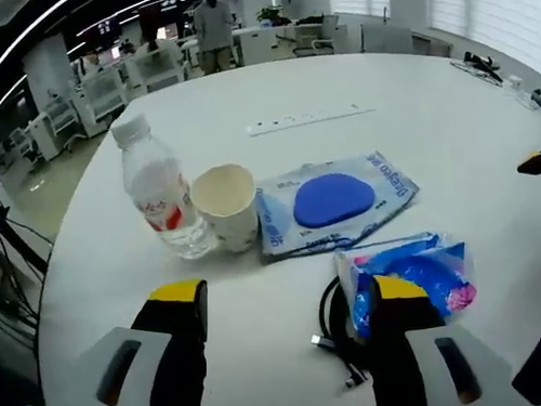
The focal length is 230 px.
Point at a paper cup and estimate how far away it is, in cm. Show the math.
Location: (223, 192)
Opposite edges: (209, 170), (254, 238)
Size in pixels = √((254 - 209)² + (238 - 170)²) = 82 px
True size ≈ 8.7 cm
Distance = focal length · true size / size in pixels = 230 · 8.7 / 82 = 24.4 cm
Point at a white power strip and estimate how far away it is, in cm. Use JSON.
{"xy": [262, 127], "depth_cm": 46.7}
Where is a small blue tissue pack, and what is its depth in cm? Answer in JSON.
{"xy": [341, 200], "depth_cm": 28.6}
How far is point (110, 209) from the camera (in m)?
0.323
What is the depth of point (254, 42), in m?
2.703
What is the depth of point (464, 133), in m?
0.411
